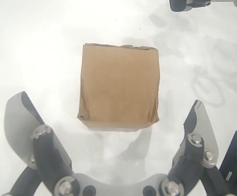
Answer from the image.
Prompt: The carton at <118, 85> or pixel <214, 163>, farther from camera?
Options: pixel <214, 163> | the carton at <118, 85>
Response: the carton at <118, 85>

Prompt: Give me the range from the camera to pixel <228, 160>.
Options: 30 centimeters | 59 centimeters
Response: 59 centimeters

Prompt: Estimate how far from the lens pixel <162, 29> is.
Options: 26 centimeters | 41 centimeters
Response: 26 centimeters

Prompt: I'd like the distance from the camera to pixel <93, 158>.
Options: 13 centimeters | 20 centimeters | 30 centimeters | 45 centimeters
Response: 20 centimeters

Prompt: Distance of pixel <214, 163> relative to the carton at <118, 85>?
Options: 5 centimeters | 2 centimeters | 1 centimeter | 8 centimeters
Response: 8 centimeters

